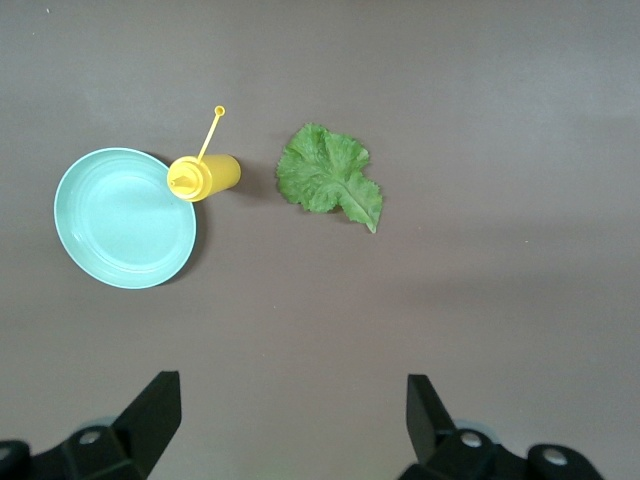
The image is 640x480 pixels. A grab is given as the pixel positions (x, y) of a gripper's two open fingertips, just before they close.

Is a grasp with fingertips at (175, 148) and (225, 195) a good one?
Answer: Yes

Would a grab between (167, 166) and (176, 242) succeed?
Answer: No

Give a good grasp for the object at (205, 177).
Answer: [[192, 142], [205, 210]]

